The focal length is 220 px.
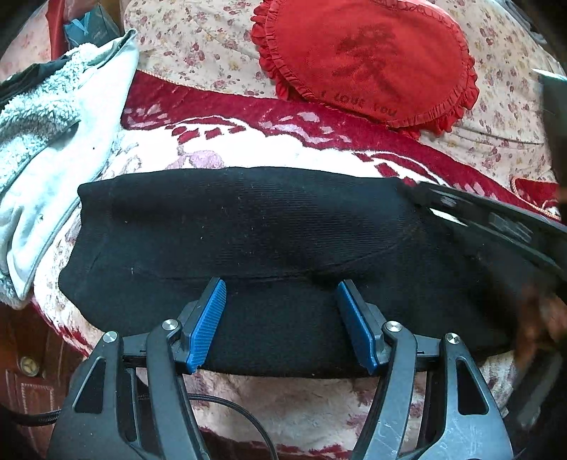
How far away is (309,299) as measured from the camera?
0.120 metres

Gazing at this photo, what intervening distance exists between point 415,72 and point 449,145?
22.0 cm

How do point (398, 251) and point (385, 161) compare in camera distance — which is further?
point (385, 161)

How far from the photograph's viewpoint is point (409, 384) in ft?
0.146

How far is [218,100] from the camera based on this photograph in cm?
29.1

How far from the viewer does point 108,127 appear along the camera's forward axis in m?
0.217

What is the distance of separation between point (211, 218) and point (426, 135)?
1.570ft

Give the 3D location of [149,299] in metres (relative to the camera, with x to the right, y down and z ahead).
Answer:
(-0.079, 0.041, 0.111)

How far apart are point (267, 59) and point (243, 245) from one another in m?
0.395

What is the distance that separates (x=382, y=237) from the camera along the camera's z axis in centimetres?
13.3

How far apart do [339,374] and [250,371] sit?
5.0 centimetres

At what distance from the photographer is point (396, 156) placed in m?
0.223

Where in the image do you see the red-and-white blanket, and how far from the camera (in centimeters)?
(284, 149), 20.5 centimeters

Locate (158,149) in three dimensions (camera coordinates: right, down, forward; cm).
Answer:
(-14.6, -9.8, 21.8)

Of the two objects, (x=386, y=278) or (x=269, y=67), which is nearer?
(x=386, y=278)

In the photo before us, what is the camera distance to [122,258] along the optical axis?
0.122m

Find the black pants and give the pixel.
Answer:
(248,255)

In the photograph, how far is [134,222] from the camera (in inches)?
5.37

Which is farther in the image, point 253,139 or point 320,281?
point 253,139
